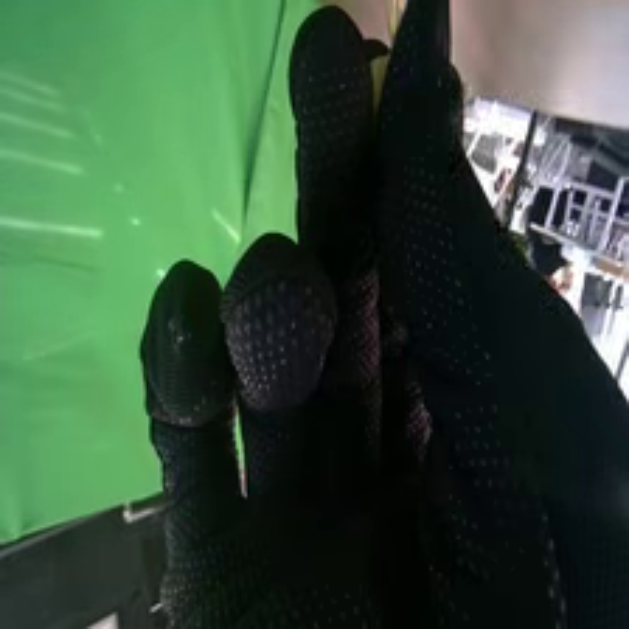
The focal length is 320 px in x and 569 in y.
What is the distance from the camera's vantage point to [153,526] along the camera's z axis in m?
2.34

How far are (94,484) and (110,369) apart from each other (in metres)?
0.27

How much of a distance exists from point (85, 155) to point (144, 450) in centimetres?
63.1

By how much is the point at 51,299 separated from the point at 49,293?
12 mm

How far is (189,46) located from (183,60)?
29mm

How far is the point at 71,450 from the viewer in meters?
1.05

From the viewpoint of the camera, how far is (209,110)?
40.46 inches

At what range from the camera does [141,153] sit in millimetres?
949

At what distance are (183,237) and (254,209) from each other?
0.26 m

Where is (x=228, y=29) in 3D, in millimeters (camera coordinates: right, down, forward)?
(-283, -508, 1008)

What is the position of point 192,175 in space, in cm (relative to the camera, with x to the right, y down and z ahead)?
(-41.5, -25.5, 104.7)

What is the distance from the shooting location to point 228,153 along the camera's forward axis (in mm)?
1099

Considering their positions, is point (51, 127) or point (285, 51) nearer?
point (51, 127)

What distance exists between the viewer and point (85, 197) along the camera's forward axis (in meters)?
0.90

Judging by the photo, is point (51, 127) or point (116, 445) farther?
point (116, 445)

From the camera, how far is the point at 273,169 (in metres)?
1.22

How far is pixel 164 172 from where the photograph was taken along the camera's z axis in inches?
39.24

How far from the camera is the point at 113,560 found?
6.985ft

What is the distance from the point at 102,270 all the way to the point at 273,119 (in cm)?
63.4

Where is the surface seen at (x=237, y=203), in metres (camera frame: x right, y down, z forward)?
(-0.294, -0.225, 1.163)
